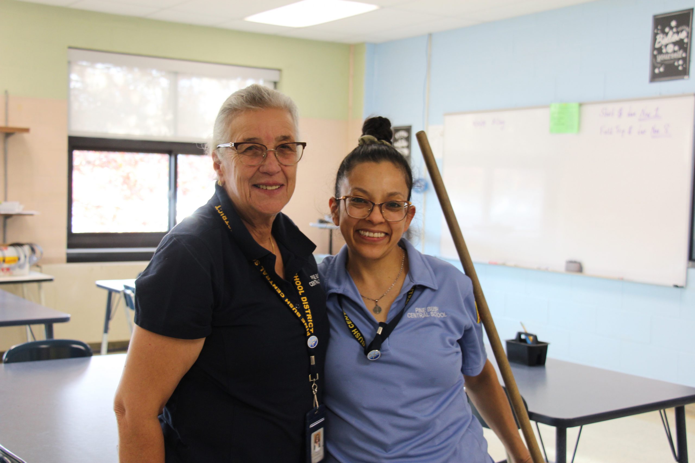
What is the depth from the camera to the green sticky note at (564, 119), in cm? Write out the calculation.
Edges: (564, 102), (564, 133)
Physical span across the view ≈ 22.4 cm
Apparent span = 133 - 102 = 31 px
Focal length ≈ 630 px
Depth = focal length × physical span / apparent span = 630 × 22.4 / 31 = 455.2 cm
